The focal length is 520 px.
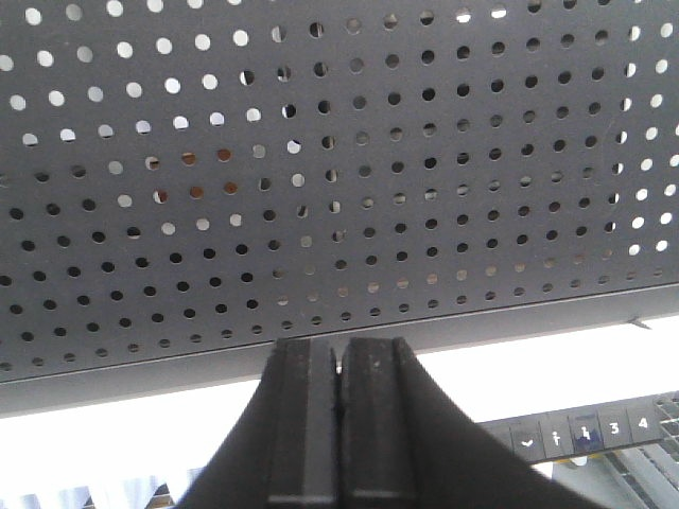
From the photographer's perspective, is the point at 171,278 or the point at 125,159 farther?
the point at 171,278

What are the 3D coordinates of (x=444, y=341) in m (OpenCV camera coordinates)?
(0.060, 0.059, 0.297)

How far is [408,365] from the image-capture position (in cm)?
9.8

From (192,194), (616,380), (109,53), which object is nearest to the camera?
(109,53)

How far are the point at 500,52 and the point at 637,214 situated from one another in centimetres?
12.0

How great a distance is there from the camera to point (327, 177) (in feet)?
0.829

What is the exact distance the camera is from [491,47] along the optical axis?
0.774 feet

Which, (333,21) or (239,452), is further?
(333,21)

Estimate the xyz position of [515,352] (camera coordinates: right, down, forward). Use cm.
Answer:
(9.6, 6.3, 28.8)

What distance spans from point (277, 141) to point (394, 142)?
5.5cm

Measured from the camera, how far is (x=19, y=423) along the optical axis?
0.907 ft

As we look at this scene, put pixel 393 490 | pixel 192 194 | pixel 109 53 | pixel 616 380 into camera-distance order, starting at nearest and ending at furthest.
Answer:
1. pixel 393 490
2. pixel 109 53
3. pixel 192 194
4. pixel 616 380

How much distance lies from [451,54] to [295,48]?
0.227 ft

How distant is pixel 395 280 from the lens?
28.0cm

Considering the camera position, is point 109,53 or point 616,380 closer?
point 109,53

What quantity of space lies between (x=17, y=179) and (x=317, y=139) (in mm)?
133

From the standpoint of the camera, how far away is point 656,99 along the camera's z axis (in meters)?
0.255

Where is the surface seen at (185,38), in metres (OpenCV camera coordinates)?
(-0.063, -0.082, 0.219)

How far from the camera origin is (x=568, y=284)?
0.299m

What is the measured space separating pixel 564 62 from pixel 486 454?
222 millimetres

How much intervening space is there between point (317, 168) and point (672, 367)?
0.734 feet

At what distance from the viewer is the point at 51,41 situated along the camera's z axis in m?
0.213

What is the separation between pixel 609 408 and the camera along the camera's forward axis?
283 mm
